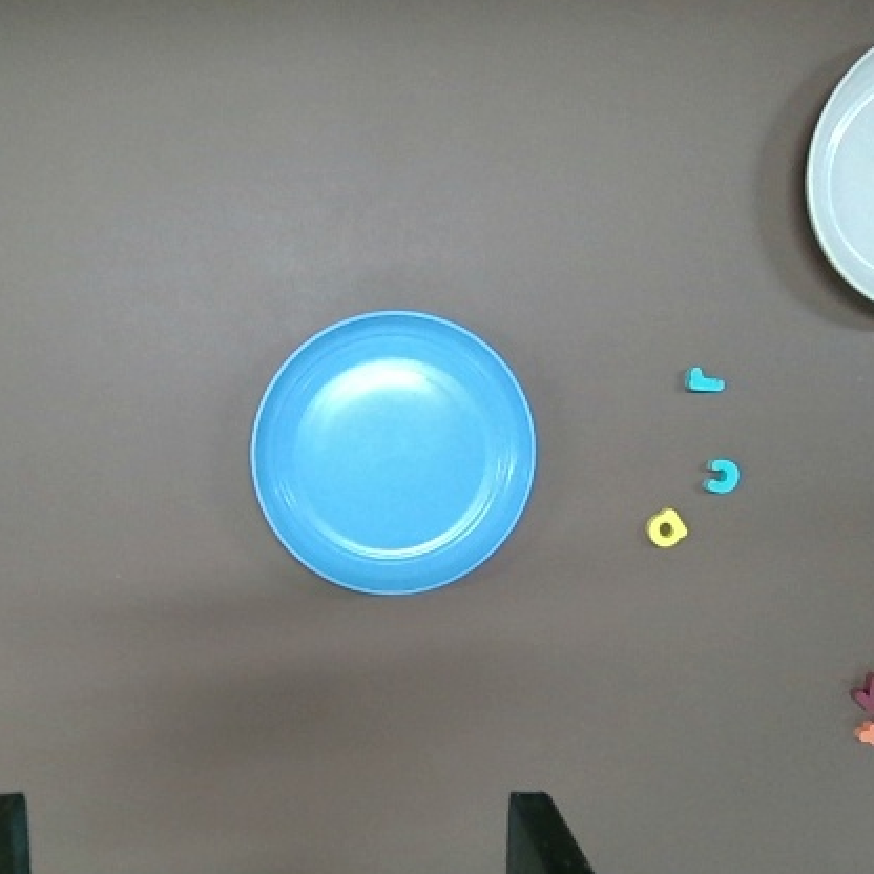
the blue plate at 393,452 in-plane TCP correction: 61 mm to the right, 61 mm up
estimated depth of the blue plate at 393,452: 585 mm
